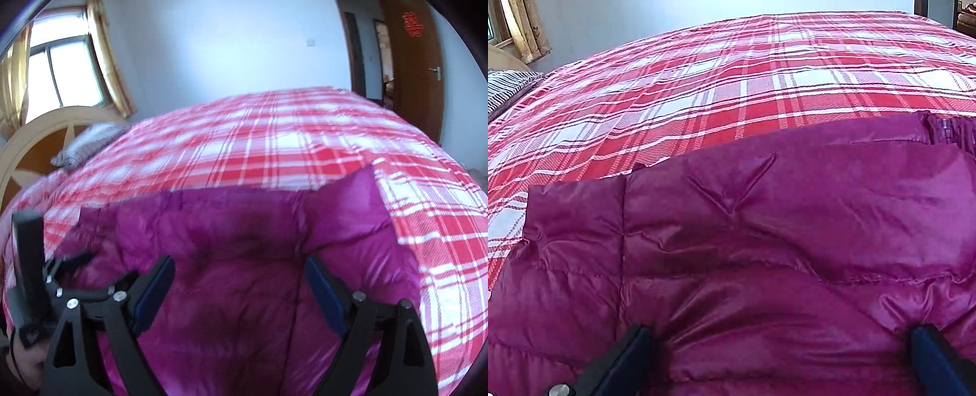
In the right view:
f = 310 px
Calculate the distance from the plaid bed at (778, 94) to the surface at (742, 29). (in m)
0.566 metres

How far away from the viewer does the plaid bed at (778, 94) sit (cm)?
30.5 centimetres

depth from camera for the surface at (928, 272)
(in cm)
10.9 centimetres

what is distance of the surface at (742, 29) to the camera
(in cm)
74.7 centimetres

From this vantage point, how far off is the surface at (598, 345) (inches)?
4.7 inches

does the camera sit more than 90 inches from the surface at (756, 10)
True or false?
false

